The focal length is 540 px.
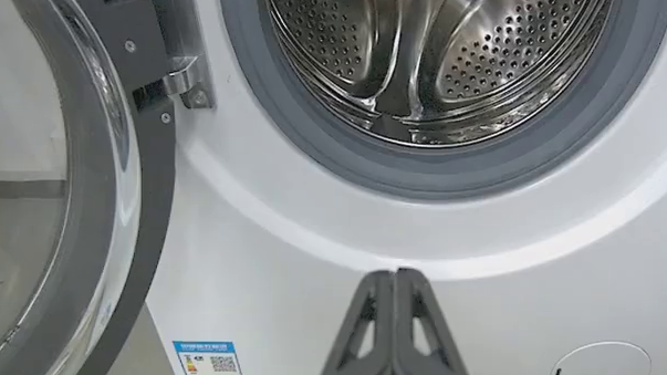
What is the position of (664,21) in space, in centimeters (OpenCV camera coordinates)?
(24.6, -12.6, 38.9)

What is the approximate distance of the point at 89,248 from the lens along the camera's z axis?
1.130 feet

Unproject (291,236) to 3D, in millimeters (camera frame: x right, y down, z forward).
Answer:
(-40, 47, 518)

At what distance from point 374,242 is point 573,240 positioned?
189mm

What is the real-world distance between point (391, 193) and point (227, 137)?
15.0 centimetres

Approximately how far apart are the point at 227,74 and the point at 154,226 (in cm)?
13.4

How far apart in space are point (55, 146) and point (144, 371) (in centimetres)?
50.9

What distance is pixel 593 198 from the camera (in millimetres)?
467

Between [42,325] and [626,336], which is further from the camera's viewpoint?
[626,336]

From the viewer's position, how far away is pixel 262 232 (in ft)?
1.684

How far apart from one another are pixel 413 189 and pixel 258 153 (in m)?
0.141

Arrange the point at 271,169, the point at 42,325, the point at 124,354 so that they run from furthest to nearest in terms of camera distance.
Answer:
the point at 124,354 → the point at 271,169 → the point at 42,325

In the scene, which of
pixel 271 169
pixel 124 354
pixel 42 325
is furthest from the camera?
pixel 124 354

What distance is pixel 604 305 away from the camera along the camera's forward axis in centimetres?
50.8

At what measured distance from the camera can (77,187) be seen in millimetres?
356

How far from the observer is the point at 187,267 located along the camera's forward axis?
546 mm

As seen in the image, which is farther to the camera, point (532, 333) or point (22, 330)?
point (532, 333)

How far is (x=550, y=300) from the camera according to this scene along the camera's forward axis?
51.1cm

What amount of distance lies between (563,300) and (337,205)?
24.4cm

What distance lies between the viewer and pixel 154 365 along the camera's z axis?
2.513 feet

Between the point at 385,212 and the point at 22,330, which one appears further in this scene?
the point at 385,212

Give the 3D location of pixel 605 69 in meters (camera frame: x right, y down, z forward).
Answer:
(0.216, -0.095, 0.420)

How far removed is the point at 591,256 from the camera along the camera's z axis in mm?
478
